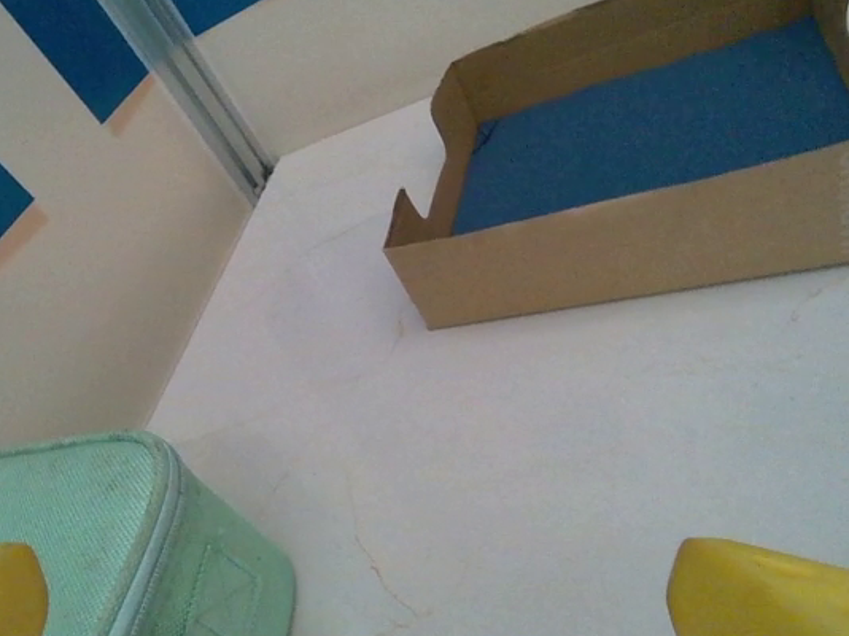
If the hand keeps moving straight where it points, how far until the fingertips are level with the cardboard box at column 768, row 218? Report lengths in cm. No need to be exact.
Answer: 16 centimetres from the fingertips.
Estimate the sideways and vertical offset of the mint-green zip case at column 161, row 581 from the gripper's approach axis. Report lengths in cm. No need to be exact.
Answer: Shift 6 centimetres to the left and 8 centimetres down.
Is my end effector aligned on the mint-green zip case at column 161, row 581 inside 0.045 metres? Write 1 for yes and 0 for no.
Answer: 0
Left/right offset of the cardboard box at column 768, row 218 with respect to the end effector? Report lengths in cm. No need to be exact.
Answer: It's 16 centimetres to the right.
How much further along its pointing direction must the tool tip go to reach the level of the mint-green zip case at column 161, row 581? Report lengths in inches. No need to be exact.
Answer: 3 inches forward.
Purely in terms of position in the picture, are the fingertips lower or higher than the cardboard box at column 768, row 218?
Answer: The fingertips are lower in the picture.
